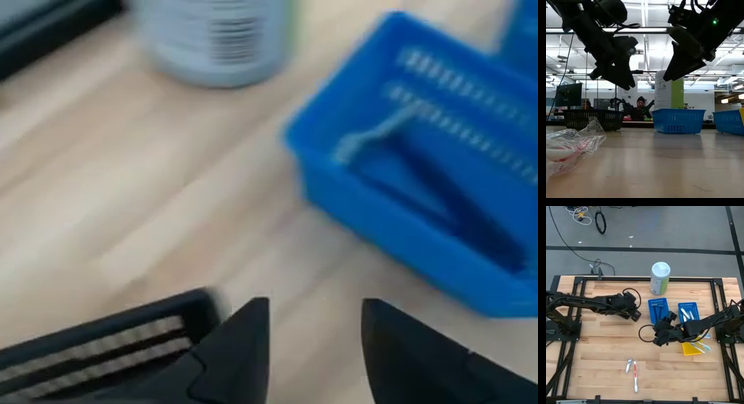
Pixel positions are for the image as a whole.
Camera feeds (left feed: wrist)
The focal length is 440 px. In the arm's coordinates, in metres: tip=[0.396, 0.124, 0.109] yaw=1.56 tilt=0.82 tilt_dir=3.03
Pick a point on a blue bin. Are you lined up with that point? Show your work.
Blue bin: pixel (476, 176)
Going straight down, the gripper lands at: (276, 390)
Offset right in the picture: about 0.123 m
Offset up in the picture: about 0.124 m
Picture right, in the arm's axes = (cos(yaw), sin(yaw)) = (cos(1.56), sin(1.56)) = (0.011, 1.000)
Picture up, in the arm's axes = (-sin(yaw), cos(yaw)) = (-1.000, 0.011)
Move = offset right * picture right + offset up * picture up = 0.123 * (0.011, 1.000) + 0.124 * (-1.000, 0.011) = (-0.123, 0.124) m
Goal = tip + move = (0.396, 0.124) + (-0.123, 0.124) = (0.273, 0.248) m
Distance to move = sqrt((-0.123)^2 + 0.124^2) = 0.175 m
Lined up (within 0.02 m)? 0.175 >= 0.02, so no
